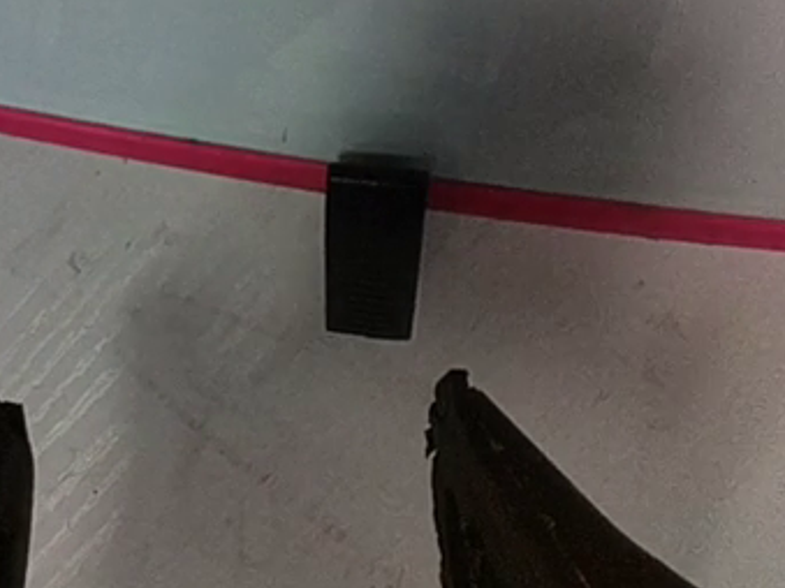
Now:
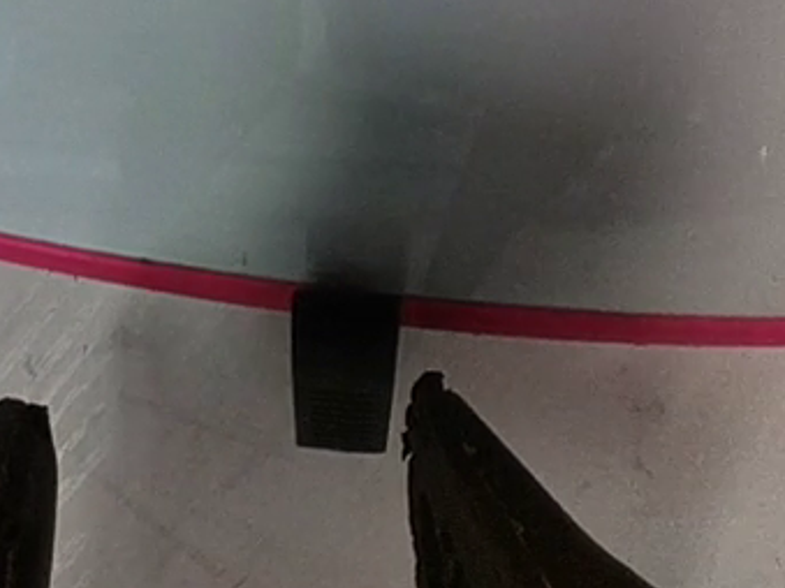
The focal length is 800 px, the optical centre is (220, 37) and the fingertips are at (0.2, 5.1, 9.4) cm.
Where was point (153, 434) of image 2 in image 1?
[191, 326]
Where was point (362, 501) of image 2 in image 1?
[386, 397]
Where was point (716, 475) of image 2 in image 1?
[729, 394]
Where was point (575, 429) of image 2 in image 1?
[592, 332]
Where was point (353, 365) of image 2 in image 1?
[382, 246]
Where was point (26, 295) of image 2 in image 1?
[74, 192]
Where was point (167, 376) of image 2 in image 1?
[206, 268]
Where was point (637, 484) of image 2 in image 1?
[652, 397]
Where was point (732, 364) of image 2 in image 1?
[746, 269]
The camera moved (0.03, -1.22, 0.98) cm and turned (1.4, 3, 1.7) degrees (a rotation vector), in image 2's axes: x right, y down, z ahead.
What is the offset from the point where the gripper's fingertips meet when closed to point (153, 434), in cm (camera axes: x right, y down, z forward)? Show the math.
Same point in image 1: (191, 326)
Lens distortion: too large to triangulate
Depth by eye ≈ 12.3 cm
Right of the camera ≈ -1.1 cm
Down from the camera ≈ 6.7 cm
From the fingertips = (right, down, depth) - fingertips = (-1.1, 6.7, 12.3) - (0.2, 5.1, 9.4) = (-1.3, 1.6, 2.9) cm
Between the fingers? no
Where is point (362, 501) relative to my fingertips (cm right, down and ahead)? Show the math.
Same point in image 1: (386, 397)
Lens distortion: too large to triangulate
Depth by eye ≈ 11.2 cm
Right of the camera ≈ 2.3 cm
Down from the camera ≈ 7.4 cm
From the fingertips = (right, down, depth) - fingertips = (2.3, 7.4, 11.2) - (0.2, 5.1, 9.4) = (2.1, 2.3, 1.8) cm
Between the fingers? no
